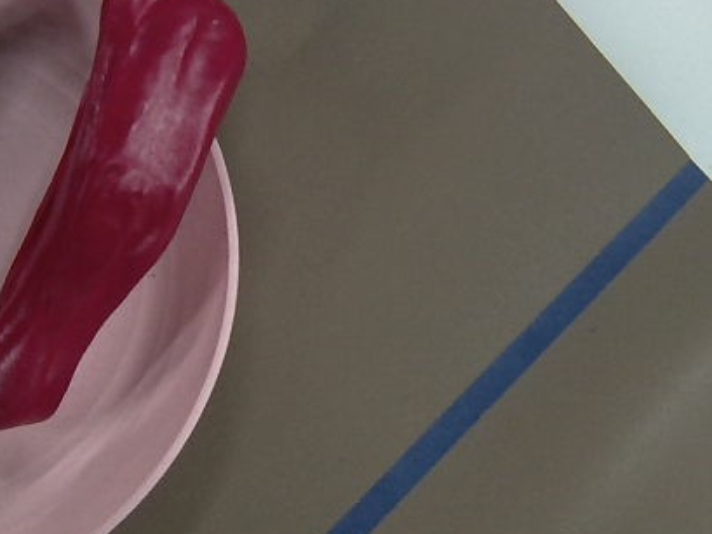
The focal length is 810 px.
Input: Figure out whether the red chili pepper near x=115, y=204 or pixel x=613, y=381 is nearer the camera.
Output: the red chili pepper near x=115, y=204
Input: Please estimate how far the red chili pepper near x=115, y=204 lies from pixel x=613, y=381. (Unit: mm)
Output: 190 millimeters
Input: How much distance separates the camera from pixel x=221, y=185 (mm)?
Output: 242 millimeters
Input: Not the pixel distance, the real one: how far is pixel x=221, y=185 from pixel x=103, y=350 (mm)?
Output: 65 millimeters
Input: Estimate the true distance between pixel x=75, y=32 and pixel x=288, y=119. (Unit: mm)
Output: 76 millimeters
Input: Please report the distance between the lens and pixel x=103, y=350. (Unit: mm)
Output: 251 millimeters
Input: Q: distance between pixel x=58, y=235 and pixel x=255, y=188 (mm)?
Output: 80 millimeters
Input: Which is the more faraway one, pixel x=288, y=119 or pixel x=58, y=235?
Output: pixel x=288, y=119
